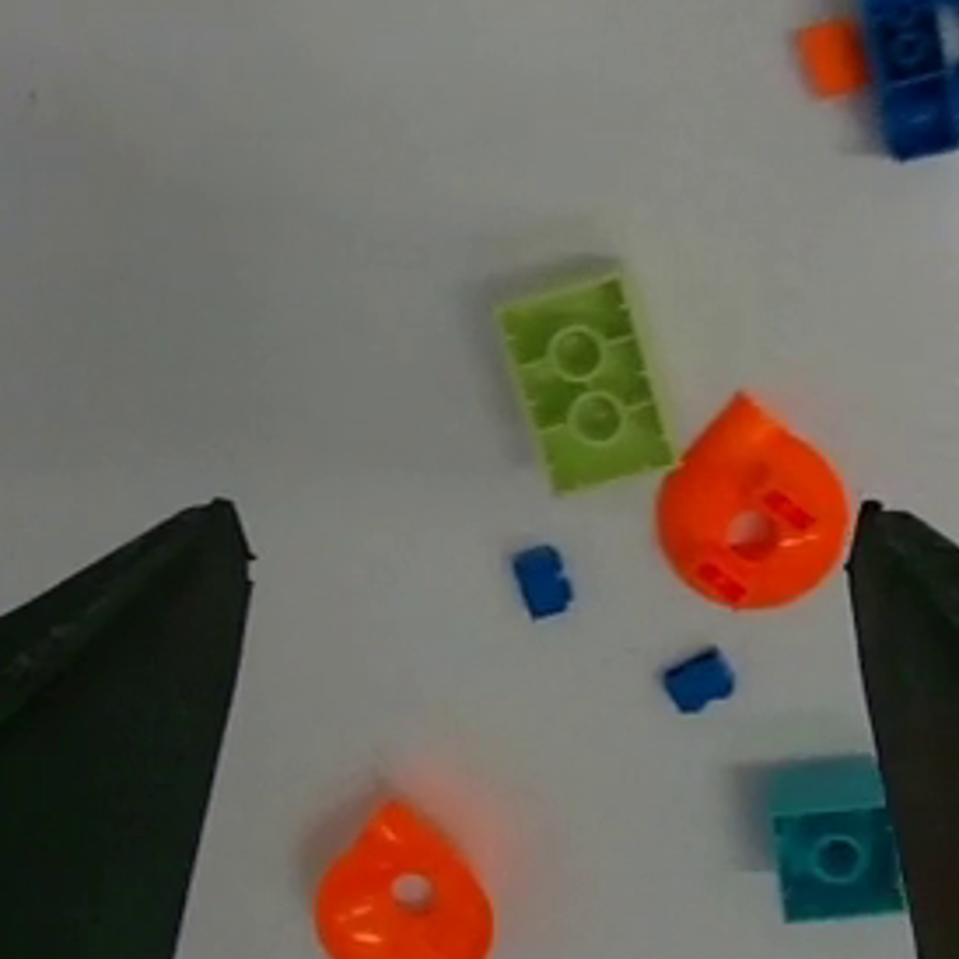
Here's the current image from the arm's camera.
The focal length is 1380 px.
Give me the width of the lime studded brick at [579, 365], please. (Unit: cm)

3.0

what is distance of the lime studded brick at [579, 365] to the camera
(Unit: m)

0.318

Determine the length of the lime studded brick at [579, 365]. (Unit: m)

0.046

